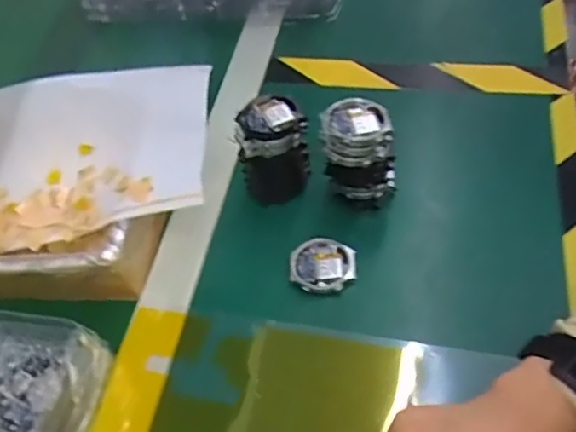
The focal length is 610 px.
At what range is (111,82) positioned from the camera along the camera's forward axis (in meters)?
0.54

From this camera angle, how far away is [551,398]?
34.6 centimetres

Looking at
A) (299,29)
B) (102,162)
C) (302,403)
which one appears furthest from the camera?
(299,29)

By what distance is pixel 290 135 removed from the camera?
0.46m

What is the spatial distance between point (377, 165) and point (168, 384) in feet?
0.73

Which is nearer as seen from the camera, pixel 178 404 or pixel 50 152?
pixel 178 404

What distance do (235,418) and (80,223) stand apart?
7.58 inches

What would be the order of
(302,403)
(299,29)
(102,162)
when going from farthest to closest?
(299,29), (102,162), (302,403)

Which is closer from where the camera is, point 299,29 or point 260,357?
point 260,357

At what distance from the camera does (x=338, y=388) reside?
1.359 ft

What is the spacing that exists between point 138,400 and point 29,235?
0.16 meters

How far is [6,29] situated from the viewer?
760 mm

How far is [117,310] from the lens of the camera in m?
0.51

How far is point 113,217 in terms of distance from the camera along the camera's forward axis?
0.46 meters

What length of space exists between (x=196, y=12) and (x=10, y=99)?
0.753ft

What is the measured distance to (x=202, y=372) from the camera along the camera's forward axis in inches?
17.13

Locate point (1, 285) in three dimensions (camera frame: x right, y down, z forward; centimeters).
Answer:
(-21.5, 5.3, 47.0)

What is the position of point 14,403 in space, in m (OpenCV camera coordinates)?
(-0.174, 0.120, 0.399)

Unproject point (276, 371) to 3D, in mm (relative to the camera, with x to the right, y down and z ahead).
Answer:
(-8, 108, 423)

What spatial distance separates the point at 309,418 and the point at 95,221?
0.22 meters

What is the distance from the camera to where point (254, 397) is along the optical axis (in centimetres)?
42.0

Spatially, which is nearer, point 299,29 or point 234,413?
point 234,413

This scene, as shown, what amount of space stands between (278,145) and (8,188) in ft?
0.82
